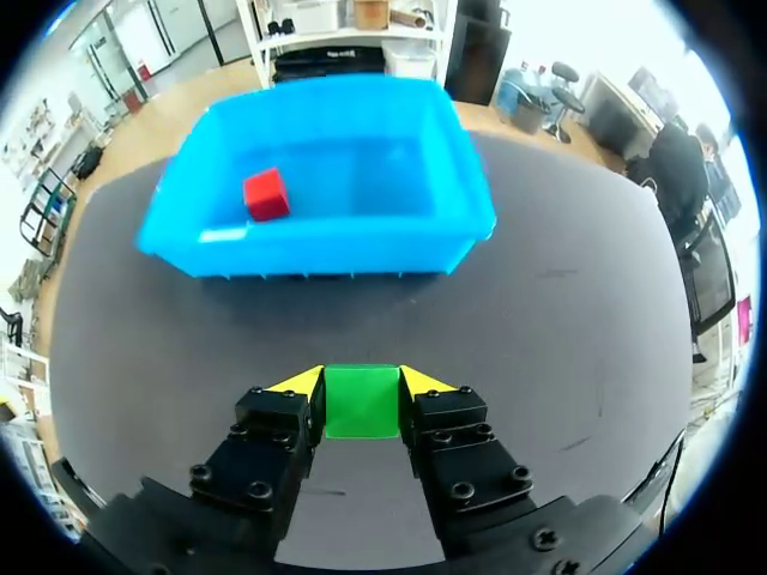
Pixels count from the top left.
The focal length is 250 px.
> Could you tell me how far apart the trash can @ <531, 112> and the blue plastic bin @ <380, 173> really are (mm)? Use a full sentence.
A straight line from the trash can @ <531, 112> to the blue plastic bin @ <380, 173> would be 1773 mm long.
